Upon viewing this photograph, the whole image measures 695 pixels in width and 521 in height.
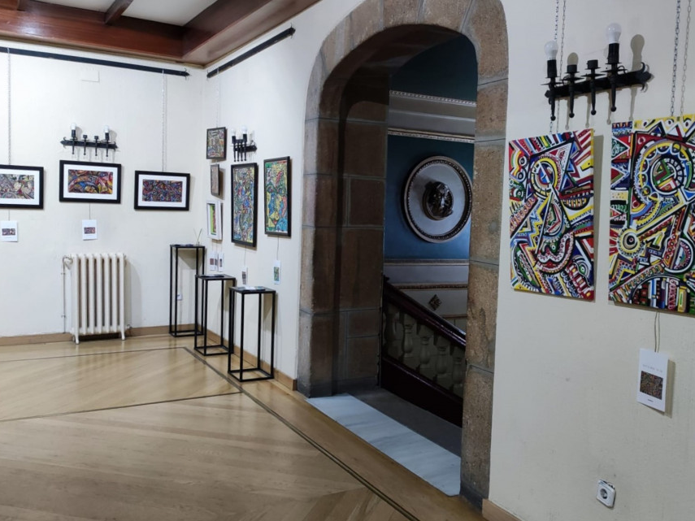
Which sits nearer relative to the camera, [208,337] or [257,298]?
[257,298]

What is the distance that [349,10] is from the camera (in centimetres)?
443

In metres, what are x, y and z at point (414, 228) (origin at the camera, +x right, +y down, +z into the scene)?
(0.79, -0.37, 7.39)

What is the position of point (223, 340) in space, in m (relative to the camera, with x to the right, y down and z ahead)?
(-1.28, 0.82, 6.58)

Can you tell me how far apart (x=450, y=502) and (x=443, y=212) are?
475 centimetres

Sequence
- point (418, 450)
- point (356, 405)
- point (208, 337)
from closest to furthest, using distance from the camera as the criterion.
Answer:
point (418, 450)
point (356, 405)
point (208, 337)

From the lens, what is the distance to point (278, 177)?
5.36m

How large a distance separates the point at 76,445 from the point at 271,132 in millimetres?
2979

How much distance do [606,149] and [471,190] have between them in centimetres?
536

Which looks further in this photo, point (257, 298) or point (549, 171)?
point (257, 298)

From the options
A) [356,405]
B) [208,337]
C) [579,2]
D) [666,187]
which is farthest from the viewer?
[208,337]

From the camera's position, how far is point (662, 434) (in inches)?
90.1

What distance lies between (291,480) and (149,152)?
15.4 feet

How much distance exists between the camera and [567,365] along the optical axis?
268 cm

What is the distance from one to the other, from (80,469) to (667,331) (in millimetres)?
3058

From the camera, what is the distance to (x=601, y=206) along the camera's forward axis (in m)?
2.52

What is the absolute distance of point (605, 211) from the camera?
250 cm

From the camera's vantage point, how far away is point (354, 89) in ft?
16.1

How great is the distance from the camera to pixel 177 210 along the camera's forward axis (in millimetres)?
7228

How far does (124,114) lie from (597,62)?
5.58m

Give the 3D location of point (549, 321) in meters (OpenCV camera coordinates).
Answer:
(0.88, 0.27, 2.77)

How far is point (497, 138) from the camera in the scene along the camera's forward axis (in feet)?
10.0
